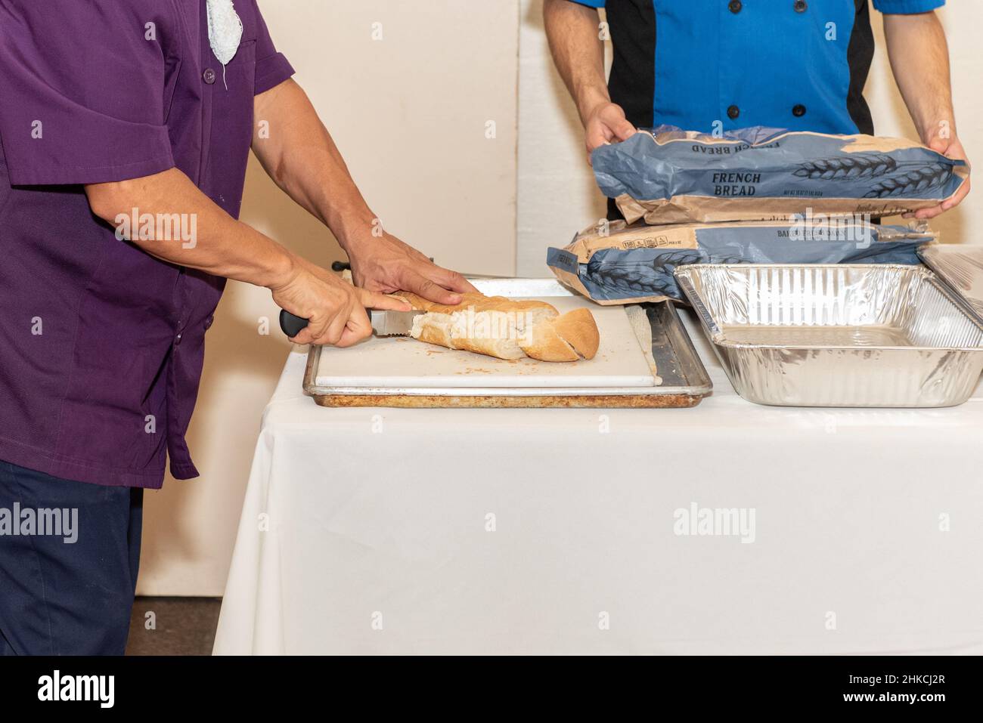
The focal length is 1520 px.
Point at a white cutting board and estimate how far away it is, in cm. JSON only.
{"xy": [490, 370], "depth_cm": 171.4}
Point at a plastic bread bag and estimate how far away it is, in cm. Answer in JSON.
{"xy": [733, 242], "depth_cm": 191.9}
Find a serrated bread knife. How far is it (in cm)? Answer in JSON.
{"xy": [374, 316], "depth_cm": 181.2}
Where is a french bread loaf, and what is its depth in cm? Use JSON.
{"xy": [505, 327], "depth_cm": 174.7}
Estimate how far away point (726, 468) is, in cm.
161.0
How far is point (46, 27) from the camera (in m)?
1.493
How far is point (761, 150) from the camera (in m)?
1.902
